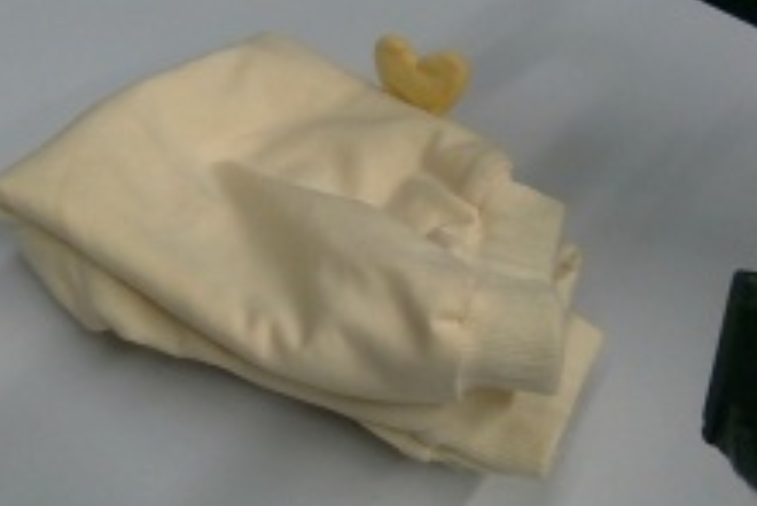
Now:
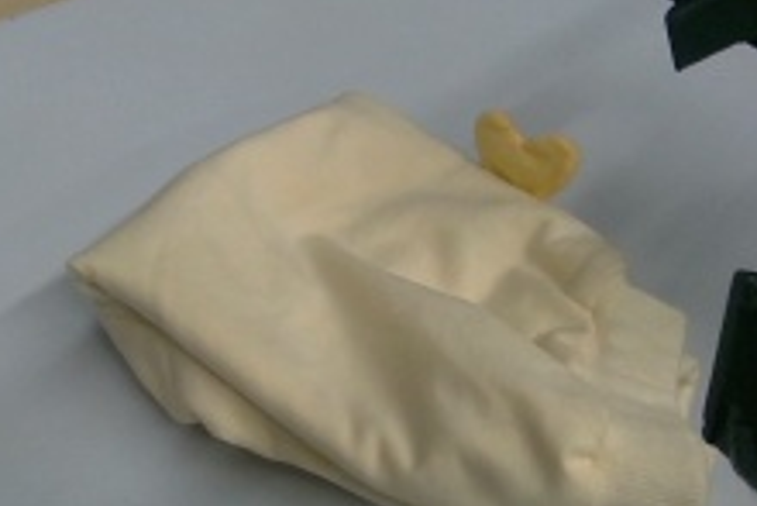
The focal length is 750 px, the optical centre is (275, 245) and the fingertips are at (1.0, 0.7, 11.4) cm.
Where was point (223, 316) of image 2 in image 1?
[126, 226]
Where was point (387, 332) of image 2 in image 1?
[280, 231]
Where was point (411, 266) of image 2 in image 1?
[313, 180]
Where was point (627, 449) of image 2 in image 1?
[492, 310]
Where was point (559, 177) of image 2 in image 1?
[450, 92]
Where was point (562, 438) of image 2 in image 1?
[430, 304]
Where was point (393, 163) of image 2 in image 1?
[300, 93]
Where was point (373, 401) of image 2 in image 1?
[267, 293]
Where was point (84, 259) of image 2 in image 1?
out of view
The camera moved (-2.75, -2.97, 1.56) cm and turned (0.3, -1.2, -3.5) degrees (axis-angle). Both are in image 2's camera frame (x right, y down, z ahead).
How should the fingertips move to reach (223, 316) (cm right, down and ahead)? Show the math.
Same point in image 1: (126, 226)
Lens distortion: small
Without the rotation = (126, 226) rotated by (-0.3, 1.2, 3.5) degrees = (144, 221)
Parallax in y = 221 − 316 = -95 px
Pixels from centre = 221 − 245 = -24 px
Depth = (focal length × move down − pixels from centre × move ahead) / parallax = (750 × (-2.97) − (-24) × 1.56) / (-95) = (-2227.5 − (-37.44)) / (-95) = -2190.06 / (-95) = 23.1 cm
Right of the camera = (x − centre x) × depth / focal length = (223 − 275) × 23.1 / 750 = -1.6 cm
Down from the camera = (y − centre y) × depth / focal length = (316 − 245) × 23.1 / 750 = 2.2 cm
Offset = (right, down, depth) − fingertips = (-1.6, 2.2, 23.1) − (1.0, 0.7, 11.4) = (-2.6, 1.5, 11.7) cm
Between the fingers? no
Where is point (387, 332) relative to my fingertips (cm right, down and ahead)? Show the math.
Same point in image 1: (280, 231)
Lens distortion: small
Without the rotation = (280, 231) rotated by (-0.3, 1.2, 3.5) degrees = (296, 236)
Parallax in y = 236 − 332 = -96 px
Pixels from centre = 236 − 245 = -9 px
Depth = (focal length × move down − pixels from centre × move ahead) / parallax = (750 × (-2.97) − (-9) × 1.56) / (-96) = (-2227.5 − (-14.04)) / (-96) = -2213.46 / (-96) = 23.1 cm
Right of the camera = (x − centre x) × depth / focal length = (387 − 275) × 23.1 / 750 = 3.4 cm
Down from the camera = (y − centre y) × depth / focal length = (332 − 245) × 23.1 / 750 = 2.7 cm
Offset = (right, down, depth) − fingertips = (3.4, 2.7, 23.1) − (1.0, 0.7, 11.4) = (2.4, 2.0, 11.7) cm
Between the fingers? no
